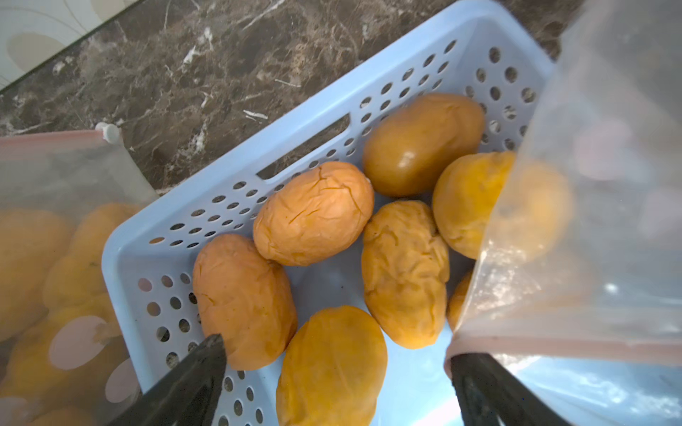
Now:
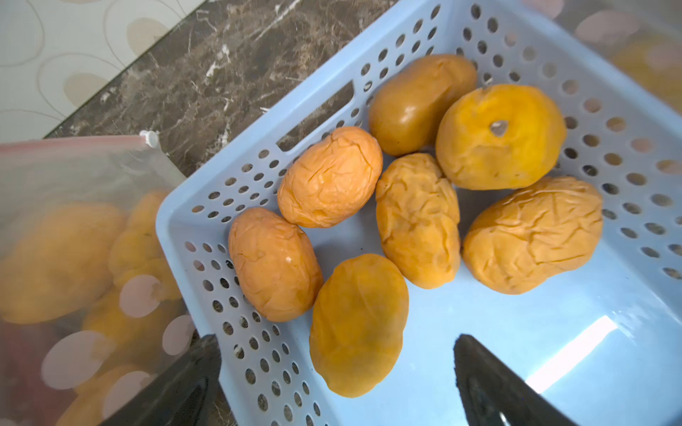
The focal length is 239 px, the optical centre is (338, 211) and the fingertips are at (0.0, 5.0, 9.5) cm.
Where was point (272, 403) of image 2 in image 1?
out of view
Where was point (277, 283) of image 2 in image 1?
[244, 333]
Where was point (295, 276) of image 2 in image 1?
[265, 326]
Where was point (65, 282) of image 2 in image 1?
out of view
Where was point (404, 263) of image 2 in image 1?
[386, 322]
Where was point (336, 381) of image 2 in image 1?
out of view
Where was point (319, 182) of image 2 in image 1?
[301, 225]
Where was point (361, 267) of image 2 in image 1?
[338, 327]
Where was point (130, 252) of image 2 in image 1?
[70, 286]
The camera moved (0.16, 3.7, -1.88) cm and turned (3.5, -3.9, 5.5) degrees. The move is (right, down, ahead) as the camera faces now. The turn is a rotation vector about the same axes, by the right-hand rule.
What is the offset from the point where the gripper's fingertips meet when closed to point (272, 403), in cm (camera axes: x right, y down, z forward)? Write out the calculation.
Same point in image 1: out of view, so can't triangulate
Depth ≈ 14.8 cm
Right of the camera ≈ -4.0 cm
Down from the camera ≈ 11.1 cm
From the fingertips = (right, down, depth) - fingertips = (-4.0, 11.1, 14.8) - (0.0, 5.0, 9.5) = (-4.0, 6.1, 5.3) cm
Between the fingers? no
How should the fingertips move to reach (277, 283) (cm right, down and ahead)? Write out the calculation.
Same point in image 1: (244, 333)
Lens distortion: small
With the camera's turn undone = (244, 333) rotated by (-3.5, 3.9, -5.5) degrees = (272, 357)
Shift in y = 357 - 283 = 74 px
Pixels from centre = 357 - 211 = 146 px
Depth = (focal length * move down - pixels from centre * move ahead) / shift = (239 * 3.7 - 146 * (-1.88)) / 74 = (884.3 - (-274.48)) / 74 = 1158.78 / 74 = 15.7 cm
Right of the camera ≈ -4.0 cm
Down from the camera ≈ 4.4 cm
From the fingertips = (right, down, depth) - fingertips = (-4.0, 4.4, 15.7) - (0.0, 5.0, 9.5) = (-4.0, -0.6, 6.2) cm
Between the fingers? no
